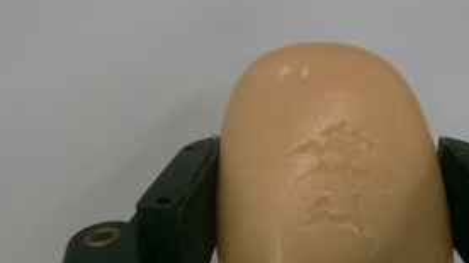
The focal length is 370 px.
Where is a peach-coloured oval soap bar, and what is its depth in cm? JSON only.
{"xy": [337, 246], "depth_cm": 7.2}
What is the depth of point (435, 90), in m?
0.18
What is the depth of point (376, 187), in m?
0.08
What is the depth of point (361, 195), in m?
0.08
